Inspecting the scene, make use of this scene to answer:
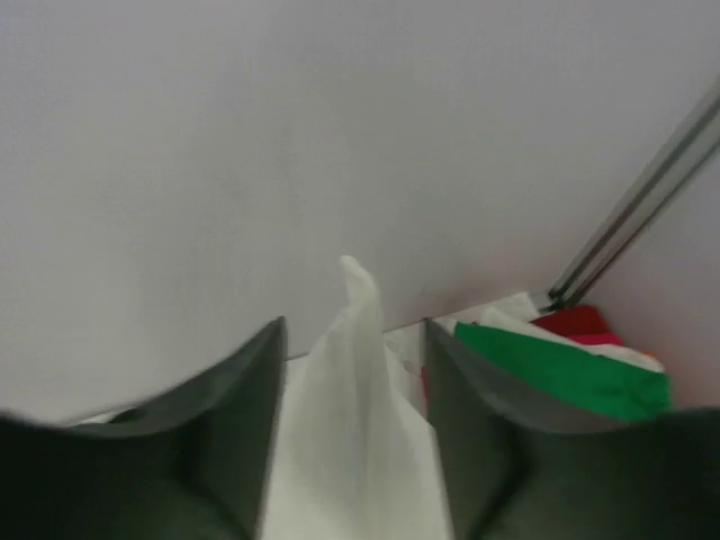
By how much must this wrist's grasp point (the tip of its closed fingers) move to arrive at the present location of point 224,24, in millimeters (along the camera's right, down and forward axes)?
(-61, -137, 56)

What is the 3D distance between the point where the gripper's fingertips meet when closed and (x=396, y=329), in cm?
41.4

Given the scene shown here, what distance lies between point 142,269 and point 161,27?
17.8 centimetres

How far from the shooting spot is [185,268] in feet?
1.09

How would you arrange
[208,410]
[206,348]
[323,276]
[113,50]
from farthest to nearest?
[206,348]
[323,276]
[113,50]
[208,410]

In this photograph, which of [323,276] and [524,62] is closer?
[524,62]

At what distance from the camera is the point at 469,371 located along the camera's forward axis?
0.322ft

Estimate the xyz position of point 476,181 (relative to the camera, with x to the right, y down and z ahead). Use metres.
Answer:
(0.097, -0.073, 0.359)

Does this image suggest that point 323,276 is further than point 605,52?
Yes

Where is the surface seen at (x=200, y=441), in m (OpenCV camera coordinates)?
(-0.026, 0.029, 0.073)

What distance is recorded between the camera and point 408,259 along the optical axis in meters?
0.42

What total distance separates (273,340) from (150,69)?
0.526 feet

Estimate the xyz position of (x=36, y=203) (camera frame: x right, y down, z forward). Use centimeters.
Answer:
(-18.4, -3.9, 24.9)

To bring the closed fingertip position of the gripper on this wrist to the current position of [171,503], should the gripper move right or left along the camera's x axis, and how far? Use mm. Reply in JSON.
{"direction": "left", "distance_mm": 25}

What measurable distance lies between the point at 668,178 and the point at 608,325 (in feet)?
0.70

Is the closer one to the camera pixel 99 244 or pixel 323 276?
pixel 99 244

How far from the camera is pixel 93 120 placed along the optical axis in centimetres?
22.2

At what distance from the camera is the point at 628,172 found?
41.7cm

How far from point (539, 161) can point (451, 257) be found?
0.13 metres

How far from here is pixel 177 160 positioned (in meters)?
0.26

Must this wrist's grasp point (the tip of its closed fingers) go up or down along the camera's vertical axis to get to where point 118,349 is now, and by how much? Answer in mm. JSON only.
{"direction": "down", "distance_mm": 50}

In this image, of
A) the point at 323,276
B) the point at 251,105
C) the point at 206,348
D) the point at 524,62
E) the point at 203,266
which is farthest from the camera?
the point at 206,348

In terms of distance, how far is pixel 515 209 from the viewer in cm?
41.1

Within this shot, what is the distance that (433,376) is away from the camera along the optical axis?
13.3cm

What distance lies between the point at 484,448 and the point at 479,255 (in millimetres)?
399

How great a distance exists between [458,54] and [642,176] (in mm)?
275

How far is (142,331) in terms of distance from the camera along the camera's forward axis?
15.06 inches
